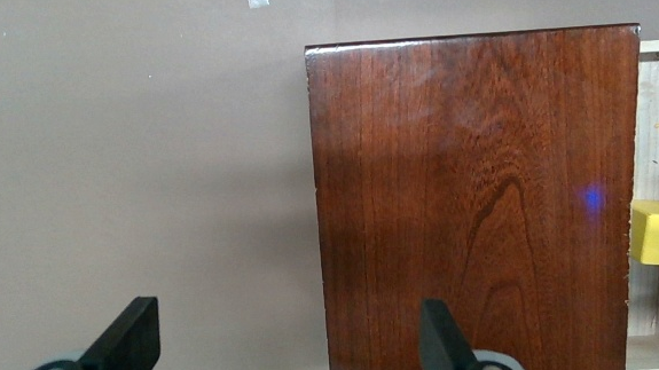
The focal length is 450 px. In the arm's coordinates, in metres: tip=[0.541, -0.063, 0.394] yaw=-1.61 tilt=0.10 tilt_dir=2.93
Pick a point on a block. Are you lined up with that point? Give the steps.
Block: pixel (654, 231)
Where the gripper would land: (315, 131)
Gap right in the image: about 0.313 m
Gap up in the image: about -0.071 m
Image right, in the arm's axes = (cos(yaw), sin(yaw)) = (cos(-1.61), sin(-1.61)) = (-0.039, -0.999)
Image up, in the arm's axes = (-sin(yaw), cos(yaw)) = (0.999, -0.039)
Move = gap right * image right + gap up * image up = 0.313 * (-0.039, -0.999) + (-0.071) * (0.999, -0.039) = (-0.083, -0.310) m
Target = tip + move = (0.541, -0.063) + (-0.083, -0.310) = (0.458, -0.373) m
Distance to move = sqrt((-0.083)^2 + (-0.310)^2) = 0.321 m
Lined up (within 0.02 m)? 0.321 >= 0.02, so no
